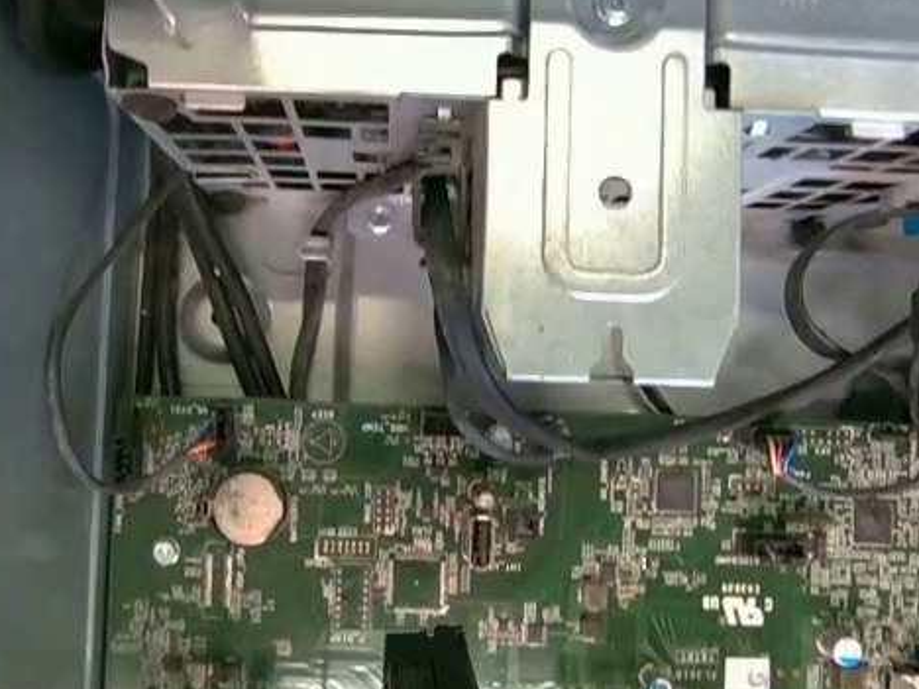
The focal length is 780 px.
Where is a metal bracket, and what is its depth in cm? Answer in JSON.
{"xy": [607, 209], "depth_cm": 14.5}
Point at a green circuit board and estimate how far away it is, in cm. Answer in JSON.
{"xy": [668, 582], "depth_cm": 22.4}
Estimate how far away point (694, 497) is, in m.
0.23
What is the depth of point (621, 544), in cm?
22.4
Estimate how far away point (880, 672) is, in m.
0.22
